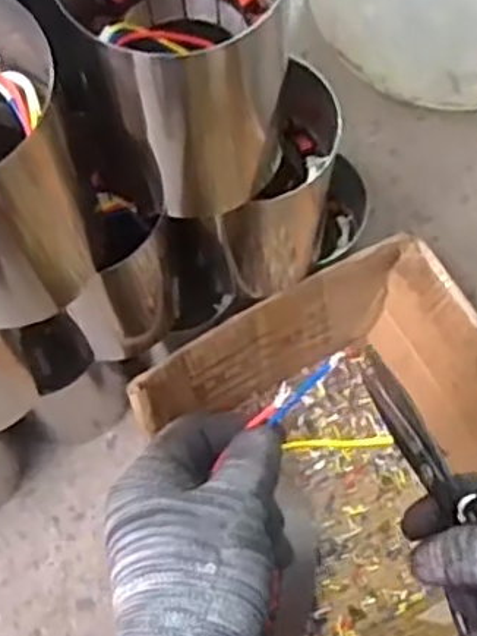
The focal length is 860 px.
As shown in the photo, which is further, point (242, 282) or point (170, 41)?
point (242, 282)

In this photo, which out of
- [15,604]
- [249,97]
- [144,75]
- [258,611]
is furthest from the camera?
[15,604]

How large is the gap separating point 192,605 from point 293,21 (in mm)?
804

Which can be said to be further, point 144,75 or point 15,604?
point 15,604

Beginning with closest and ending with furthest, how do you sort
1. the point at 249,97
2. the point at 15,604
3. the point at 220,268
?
the point at 249,97 < the point at 220,268 < the point at 15,604

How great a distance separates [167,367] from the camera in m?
0.708

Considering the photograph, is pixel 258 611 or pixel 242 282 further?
pixel 242 282

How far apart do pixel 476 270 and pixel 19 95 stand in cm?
56.1

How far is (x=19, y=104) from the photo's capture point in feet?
1.540

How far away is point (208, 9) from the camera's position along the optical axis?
520mm

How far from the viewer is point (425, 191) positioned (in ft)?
2.978

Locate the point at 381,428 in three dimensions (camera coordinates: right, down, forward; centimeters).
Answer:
(13.5, 10.4, 79.7)

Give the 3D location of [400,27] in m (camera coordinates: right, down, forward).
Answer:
(0.157, -0.281, 0.834)

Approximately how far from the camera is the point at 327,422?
81.4 cm

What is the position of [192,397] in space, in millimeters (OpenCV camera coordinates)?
(-41, 72, 769)

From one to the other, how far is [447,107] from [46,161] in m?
0.594

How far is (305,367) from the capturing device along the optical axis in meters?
0.837

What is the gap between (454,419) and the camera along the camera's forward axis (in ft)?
2.446

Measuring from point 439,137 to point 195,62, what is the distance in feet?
1.742

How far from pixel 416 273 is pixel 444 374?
93 mm

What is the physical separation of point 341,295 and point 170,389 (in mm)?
174

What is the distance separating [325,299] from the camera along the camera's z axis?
0.753 m

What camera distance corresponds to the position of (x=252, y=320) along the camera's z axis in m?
0.729
